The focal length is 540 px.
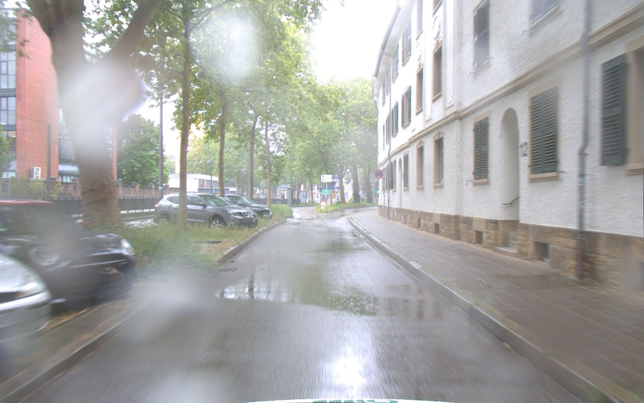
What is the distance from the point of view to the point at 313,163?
238ft

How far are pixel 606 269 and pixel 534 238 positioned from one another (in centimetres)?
282

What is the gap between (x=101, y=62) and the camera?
12.0m

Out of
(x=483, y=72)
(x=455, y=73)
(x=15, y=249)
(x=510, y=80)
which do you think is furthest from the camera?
(x=455, y=73)

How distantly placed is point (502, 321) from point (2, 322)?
5138 millimetres

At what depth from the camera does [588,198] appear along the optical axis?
9035 millimetres

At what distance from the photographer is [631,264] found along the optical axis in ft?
25.7

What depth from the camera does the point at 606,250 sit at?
847cm

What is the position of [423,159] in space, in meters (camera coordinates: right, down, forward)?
(4.02, -1.54, 22.71)

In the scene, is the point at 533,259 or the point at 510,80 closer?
the point at 533,259

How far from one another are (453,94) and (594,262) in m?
9.27

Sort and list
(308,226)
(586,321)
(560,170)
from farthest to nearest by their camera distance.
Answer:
1. (308,226)
2. (560,170)
3. (586,321)

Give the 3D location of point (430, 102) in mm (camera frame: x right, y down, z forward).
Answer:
(3883, -3437, 20416)

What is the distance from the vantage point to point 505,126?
13.3 m

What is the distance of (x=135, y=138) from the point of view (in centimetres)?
7451

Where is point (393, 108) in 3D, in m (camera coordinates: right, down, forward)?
(3.84, -4.93, 31.17)

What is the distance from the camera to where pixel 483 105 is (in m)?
14.5

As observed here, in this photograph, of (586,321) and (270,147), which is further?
(270,147)

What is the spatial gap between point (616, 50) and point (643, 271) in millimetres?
3206

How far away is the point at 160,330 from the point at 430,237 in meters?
12.6

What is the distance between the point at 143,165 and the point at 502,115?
66.8 meters

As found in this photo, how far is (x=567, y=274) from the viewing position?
9631 mm

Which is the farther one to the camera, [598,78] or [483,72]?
[483,72]
